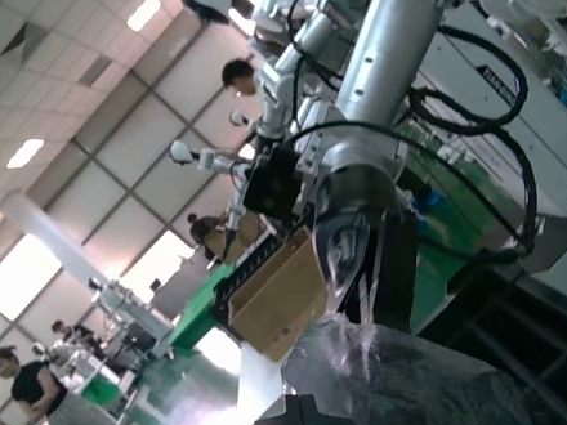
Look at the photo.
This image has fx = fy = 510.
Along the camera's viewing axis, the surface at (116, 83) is 7.04 m out.
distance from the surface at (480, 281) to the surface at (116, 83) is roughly 7.23 m
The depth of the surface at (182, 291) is 6.77 m.
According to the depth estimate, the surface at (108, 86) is 6.97 m from the camera.
